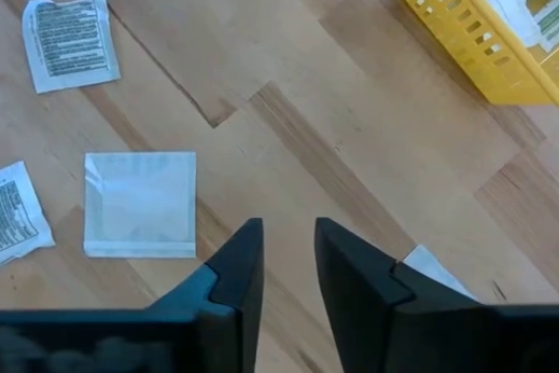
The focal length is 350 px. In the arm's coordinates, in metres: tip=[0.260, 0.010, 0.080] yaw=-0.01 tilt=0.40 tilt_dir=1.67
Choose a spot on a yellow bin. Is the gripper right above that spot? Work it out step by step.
Yellow bin: pixel (507, 39)
Spot straight below the gripper: (288, 214)
Gap right in the picture ~ 0.092 m
Gap up in the picture ~ 0.080 m
Picture right, in the arm's axes = (cos(yaw), sin(yaw)) = (cos(-0.01), sin(-0.01)) = (1.000, -0.010)
Picture up, in the arm's axes = (-sin(yaw), cos(yaw)) = (0.010, 1.000)
Move = gap right * picture right + gap up * picture up = 0.092 * (1.000, -0.010) + 0.080 * (0.010, 1.000) = (0.093, 0.079) m
Goal = tip + move = (0.260, 0.010) + (0.093, 0.079) = (0.353, 0.089) m
Distance to move = sqrt(0.093**2 + 0.079**2) = 0.122 m
Lined up (within 0.02 m)? 0.122 >= 0.02, so no
